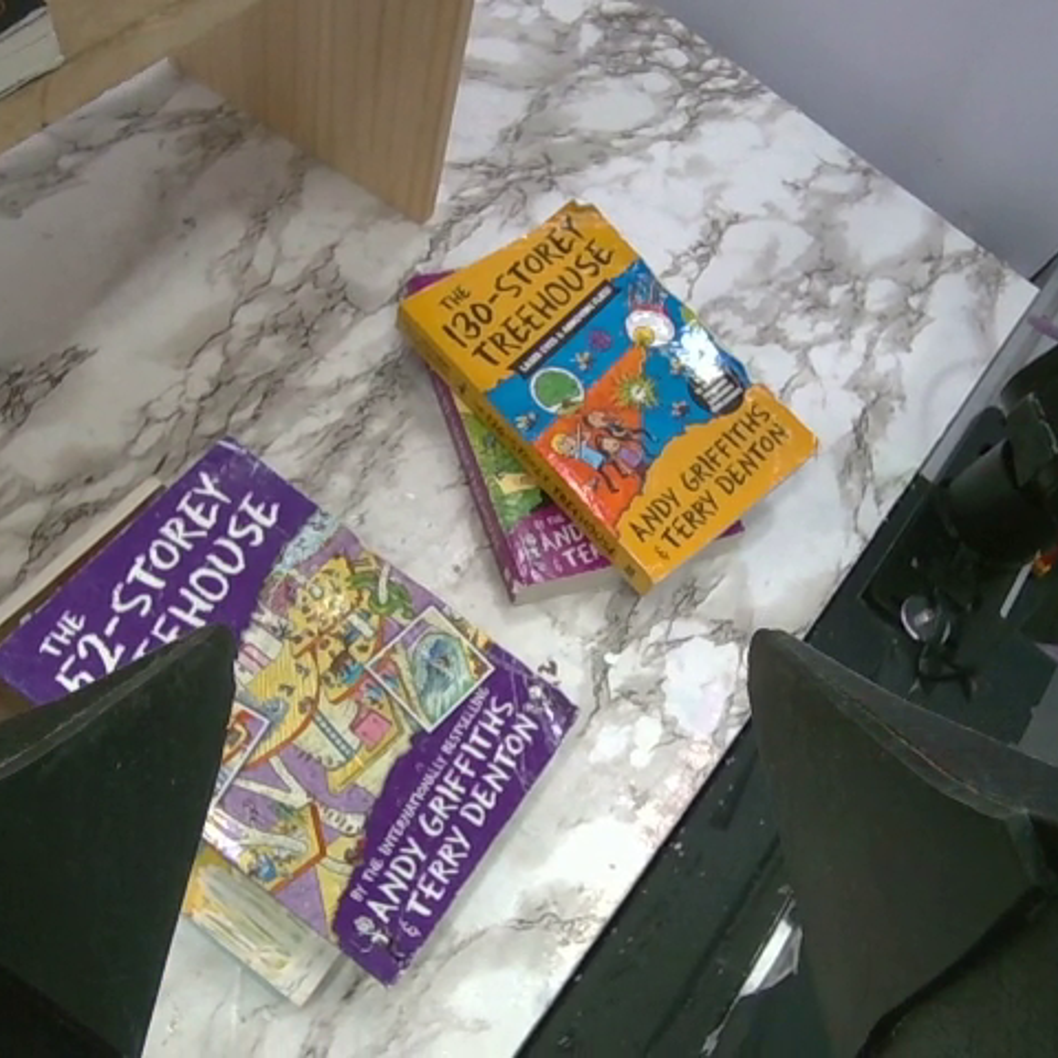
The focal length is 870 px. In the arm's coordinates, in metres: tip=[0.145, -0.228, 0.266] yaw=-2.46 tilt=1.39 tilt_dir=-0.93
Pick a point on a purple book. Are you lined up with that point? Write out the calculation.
Purple book: pixel (393, 737)
Going straight down, the gripper lands at: (384, 851)
Gap right in the picture ≈ 0.000 m
Gap up in the picture ≈ 0.044 m
Picture right, in the arm's axes = (cos(yaw), sin(yaw)) = (cos(-2.46), sin(-2.46)) = (-0.777, -0.630)
Picture up, in the arm's axes = (-sin(yaw), cos(yaw)) = (0.630, -0.777)
Move = gap right · picture right + gap up · picture up = 0.000 · (-0.777, -0.630) + 0.044 · (0.630, -0.777) = (0.028, -0.034) m
New position = tip + move = (0.145, -0.228) + (0.028, -0.034) = (0.173, -0.262) m
Distance to move = √(0.028² + (-0.034)²) = 0.044 m
Lined up (within 0.02 m)? 0.044 ≥ 0.02, so no
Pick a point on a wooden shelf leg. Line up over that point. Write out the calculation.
Wooden shelf leg: pixel (353, 78)
Going straight down, the gripper lands at: (384, 851)
Gap right in the picture ≈ -0.054 m
Gap up in the picture ≈ 0.407 m
Picture right, in the arm's axes = (cos(yaw), sin(yaw)) = (cos(-2.46), sin(-2.46)) = (-0.777, -0.630)
Picture up, in the arm's axes = (-sin(yaw), cos(yaw)) = (0.630, -0.777)
Move = gap right · picture right + gap up · picture up = -0.054 · (-0.777, -0.630) + 0.407 · (0.630, -0.777) = (0.298, -0.282) m
New position = tip + move = (0.145, -0.228) + (0.298, -0.282) = (0.443, -0.510) m
Distance to move = √(0.298² + (-0.282)²) = 0.410 m
Lined up to begin with (within 0.02 m)? 0.410 ≥ 0.02, so no
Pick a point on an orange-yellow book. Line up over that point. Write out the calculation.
Orange-yellow book: pixel (642, 428)
Going straight down, the gripper lands at: (384, 851)
Gap right in the picture ≈ 0.115 m
Gap up in the picture ≈ 0.212 m
Picture right, in the arm's axes = (cos(yaw), sin(yaw)) = (cos(-2.46), sin(-2.46)) = (-0.777, -0.630)
Picture up, in the arm's axes = (-sin(yaw), cos(yaw)) = (0.630, -0.777)
Move = gap right · picture right + gap up · picture up = 0.115 · (-0.777, -0.630) + 0.212 · (0.630, -0.777) = (0.044, -0.237) m
New position = tip + move = (0.145, -0.228) + (0.044, -0.237) = (0.189, -0.465) m
Distance to move = √(0.044² + (-0.237)²) = 0.241 m
Lined up to begin with (within 0.02 m)? 0.241 ≥ 0.02, so no
